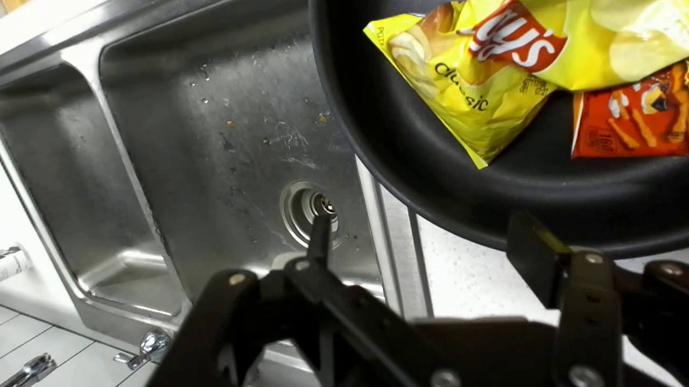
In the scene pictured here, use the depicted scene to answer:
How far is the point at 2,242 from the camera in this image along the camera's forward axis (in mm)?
891

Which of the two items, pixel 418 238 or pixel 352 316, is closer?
pixel 352 316

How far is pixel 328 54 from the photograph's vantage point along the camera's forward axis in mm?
272

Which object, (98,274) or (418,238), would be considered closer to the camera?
(418,238)

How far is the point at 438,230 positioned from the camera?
1.095 feet

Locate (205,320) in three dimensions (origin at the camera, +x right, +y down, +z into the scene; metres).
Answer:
(-0.034, 0.031, 0.096)

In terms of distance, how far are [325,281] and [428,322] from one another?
0.030 metres

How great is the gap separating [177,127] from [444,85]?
44.1cm

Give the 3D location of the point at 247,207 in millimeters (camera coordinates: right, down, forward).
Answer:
(-151, 21, 598)

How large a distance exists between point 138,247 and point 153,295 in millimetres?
115

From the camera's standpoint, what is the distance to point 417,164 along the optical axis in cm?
30.4

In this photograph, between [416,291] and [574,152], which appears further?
[416,291]

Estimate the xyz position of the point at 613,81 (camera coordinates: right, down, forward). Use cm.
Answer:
(14.2, -6.0, 21.0)

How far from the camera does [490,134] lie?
10.05 inches

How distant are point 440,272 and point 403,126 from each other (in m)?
0.135

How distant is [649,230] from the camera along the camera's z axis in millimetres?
231

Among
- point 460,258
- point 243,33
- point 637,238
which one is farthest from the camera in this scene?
point 243,33

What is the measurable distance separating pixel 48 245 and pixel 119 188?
19.9cm

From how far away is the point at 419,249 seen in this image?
35.1cm

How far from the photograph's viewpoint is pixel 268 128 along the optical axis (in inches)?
20.62

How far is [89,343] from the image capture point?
0.805 meters

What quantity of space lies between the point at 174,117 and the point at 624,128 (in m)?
0.526

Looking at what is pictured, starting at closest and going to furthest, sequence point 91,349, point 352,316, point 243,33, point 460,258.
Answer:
point 352,316 → point 460,258 → point 243,33 → point 91,349
